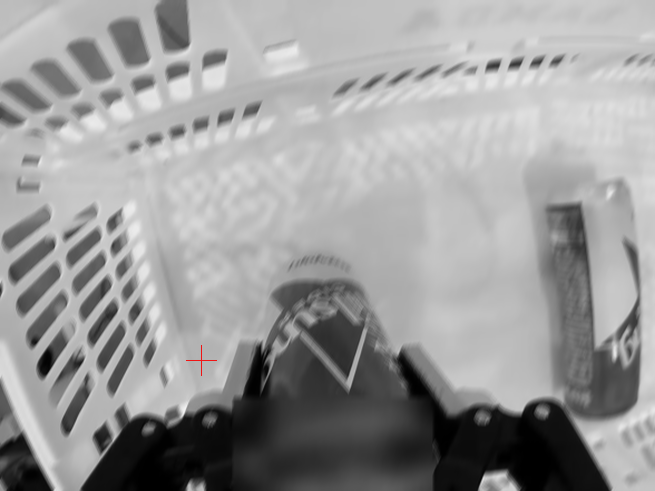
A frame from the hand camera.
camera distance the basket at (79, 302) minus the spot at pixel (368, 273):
-3.0 inches
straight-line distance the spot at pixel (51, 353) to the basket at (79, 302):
1.2 inches
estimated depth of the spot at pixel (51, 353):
4.8 inches
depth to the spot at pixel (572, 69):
6.7 inches
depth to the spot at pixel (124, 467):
3.0 inches
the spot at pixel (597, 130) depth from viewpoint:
8.2 inches
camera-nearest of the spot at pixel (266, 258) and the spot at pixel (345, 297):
The spot at pixel (345, 297)
